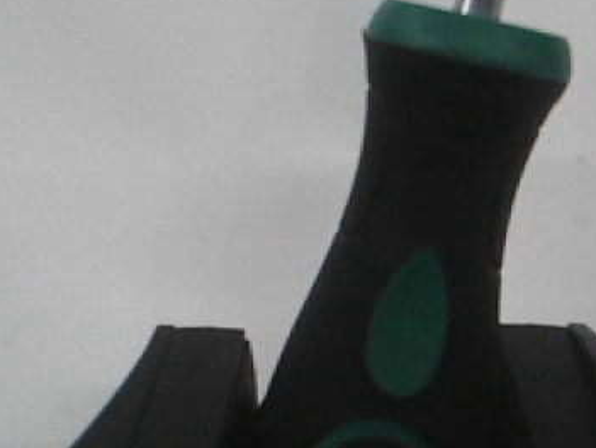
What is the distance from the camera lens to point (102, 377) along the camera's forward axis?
0.645ft

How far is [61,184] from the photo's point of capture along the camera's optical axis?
0.198 metres

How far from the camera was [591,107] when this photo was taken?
0.183 m

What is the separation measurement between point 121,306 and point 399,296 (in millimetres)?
107

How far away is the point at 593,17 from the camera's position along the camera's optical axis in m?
0.179

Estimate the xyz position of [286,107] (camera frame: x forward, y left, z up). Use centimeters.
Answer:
(18.5, 0.3, 2.6)

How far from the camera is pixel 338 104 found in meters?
0.181

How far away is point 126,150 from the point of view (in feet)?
0.636

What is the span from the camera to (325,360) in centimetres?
10.0

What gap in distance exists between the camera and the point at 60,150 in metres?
0.196

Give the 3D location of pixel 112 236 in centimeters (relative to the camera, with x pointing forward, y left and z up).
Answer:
(19.3, 4.1, -0.3)

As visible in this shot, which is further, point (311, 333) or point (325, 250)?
point (325, 250)

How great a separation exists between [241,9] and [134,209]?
51 mm

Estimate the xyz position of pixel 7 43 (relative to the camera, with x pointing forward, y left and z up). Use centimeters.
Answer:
(18.6, 6.2, 3.9)

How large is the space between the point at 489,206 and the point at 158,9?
0.109 m

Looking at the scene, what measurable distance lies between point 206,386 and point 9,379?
0.395ft

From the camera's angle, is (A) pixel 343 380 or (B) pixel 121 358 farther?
(B) pixel 121 358

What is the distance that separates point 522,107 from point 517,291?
0.100 m

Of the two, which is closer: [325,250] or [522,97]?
[522,97]

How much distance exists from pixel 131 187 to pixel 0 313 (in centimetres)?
3.9

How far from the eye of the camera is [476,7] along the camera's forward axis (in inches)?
6.48
